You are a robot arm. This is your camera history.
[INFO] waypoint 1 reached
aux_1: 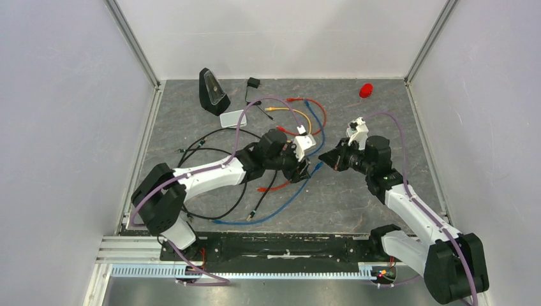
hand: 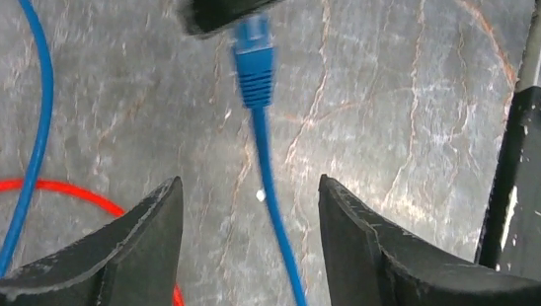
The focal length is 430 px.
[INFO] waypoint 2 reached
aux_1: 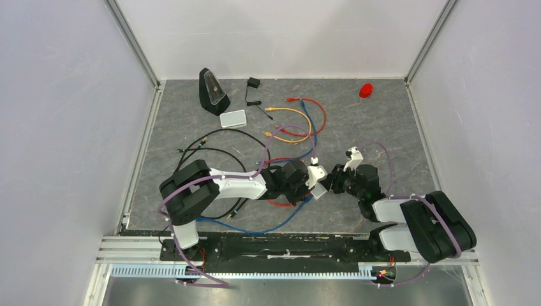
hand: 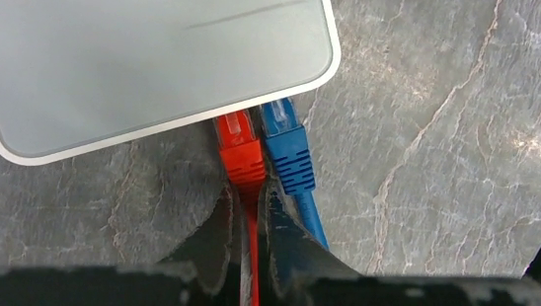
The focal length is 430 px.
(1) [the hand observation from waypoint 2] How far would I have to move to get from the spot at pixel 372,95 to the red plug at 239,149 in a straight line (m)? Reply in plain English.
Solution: The distance from the spot at pixel 372,95 to the red plug at 239,149 is 0.053 metres.
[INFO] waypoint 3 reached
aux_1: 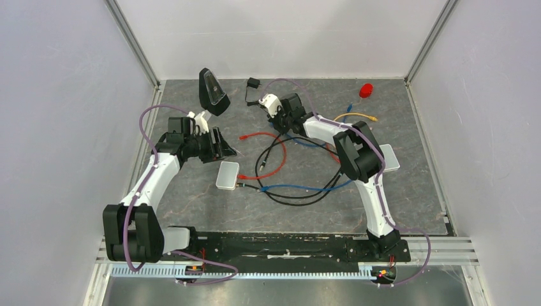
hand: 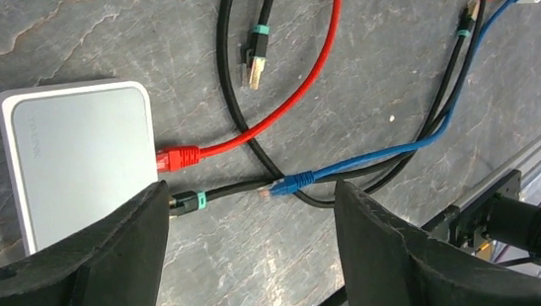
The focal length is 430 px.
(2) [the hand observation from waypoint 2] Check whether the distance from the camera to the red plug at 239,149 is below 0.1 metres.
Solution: no
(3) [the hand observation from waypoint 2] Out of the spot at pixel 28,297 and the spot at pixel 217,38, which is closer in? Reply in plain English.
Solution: Comparing how far the spot at pixel 28,297 and the spot at pixel 217,38 are from the camera, the nearer is the spot at pixel 28,297.
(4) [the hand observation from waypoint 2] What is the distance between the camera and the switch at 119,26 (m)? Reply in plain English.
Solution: The switch at 119,26 has a depth from the camera of 0.115 metres.
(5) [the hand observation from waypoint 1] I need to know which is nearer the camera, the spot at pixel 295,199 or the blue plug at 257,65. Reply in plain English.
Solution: In the depth comparison of the spot at pixel 295,199 and the blue plug at 257,65, the closer one is the blue plug at 257,65.
